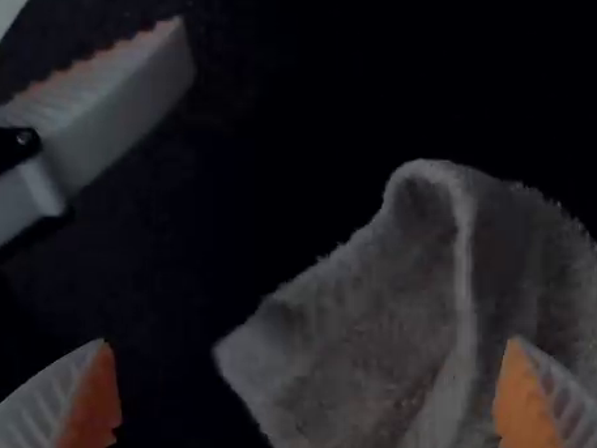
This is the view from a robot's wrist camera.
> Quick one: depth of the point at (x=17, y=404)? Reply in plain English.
The camera is separated from the point at (x=17, y=404) by 12.1 cm.
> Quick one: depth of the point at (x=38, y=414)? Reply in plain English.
The camera is separated from the point at (x=38, y=414) by 11.9 cm.
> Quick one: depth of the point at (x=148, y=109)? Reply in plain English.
The camera is separated from the point at (x=148, y=109) by 13.3 cm.
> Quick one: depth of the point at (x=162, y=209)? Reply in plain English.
The camera is separated from the point at (x=162, y=209) by 27.6 cm.
